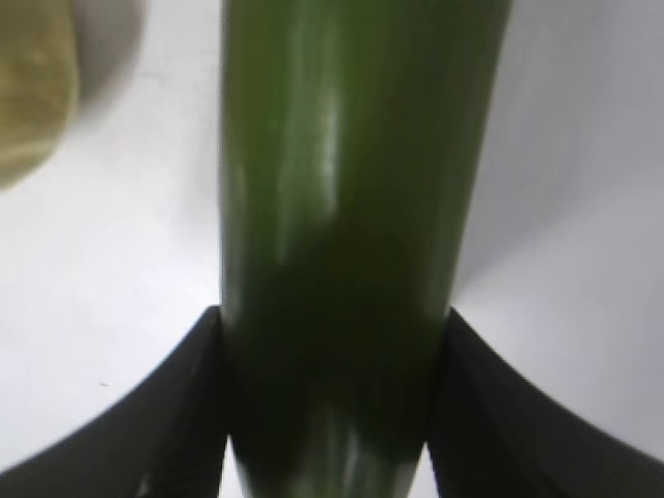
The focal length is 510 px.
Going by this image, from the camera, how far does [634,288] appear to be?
0.485 ft

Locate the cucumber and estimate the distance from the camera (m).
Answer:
(343, 208), 0.085 m

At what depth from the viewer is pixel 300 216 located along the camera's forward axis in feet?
0.28

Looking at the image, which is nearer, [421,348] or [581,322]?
[421,348]

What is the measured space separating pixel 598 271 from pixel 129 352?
15.4cm

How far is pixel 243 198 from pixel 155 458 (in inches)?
1.71

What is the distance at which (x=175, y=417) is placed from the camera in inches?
2.90

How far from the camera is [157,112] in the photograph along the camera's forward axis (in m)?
0.15

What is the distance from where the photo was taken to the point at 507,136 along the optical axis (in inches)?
5.41

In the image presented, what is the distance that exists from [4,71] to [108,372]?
116 millimetres

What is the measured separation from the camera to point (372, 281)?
0.09 meters

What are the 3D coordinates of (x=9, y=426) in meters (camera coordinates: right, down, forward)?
(-0.125, 0.076, 0.197)

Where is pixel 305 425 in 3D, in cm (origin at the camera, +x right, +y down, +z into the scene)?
(-0.6, 3.8, 10.0)

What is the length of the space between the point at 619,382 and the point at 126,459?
0.15 metres

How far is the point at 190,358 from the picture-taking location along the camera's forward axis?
0.297 feet

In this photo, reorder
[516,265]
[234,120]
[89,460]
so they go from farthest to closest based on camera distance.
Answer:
1. [516,265]
2. [234,120]
3. [89,460]

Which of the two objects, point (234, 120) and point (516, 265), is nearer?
point (234, 120)

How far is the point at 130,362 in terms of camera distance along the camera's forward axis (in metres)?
0.18
